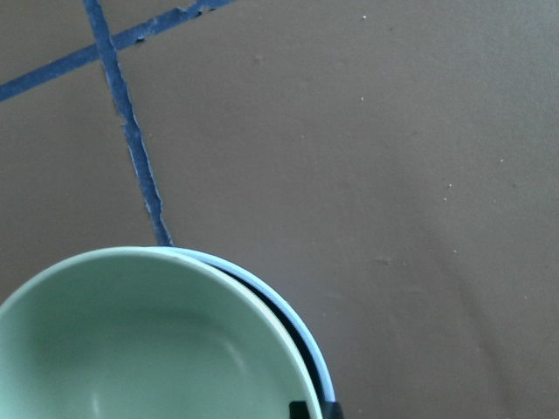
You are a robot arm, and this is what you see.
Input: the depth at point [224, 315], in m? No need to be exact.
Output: 0.18 meters
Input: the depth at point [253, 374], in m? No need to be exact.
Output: 0.18 meters
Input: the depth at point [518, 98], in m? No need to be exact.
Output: 0.20 meters
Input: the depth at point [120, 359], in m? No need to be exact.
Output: 0.19 meters
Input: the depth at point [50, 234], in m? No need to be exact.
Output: 0.23 meters
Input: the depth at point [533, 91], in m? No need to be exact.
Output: 0.20 meters
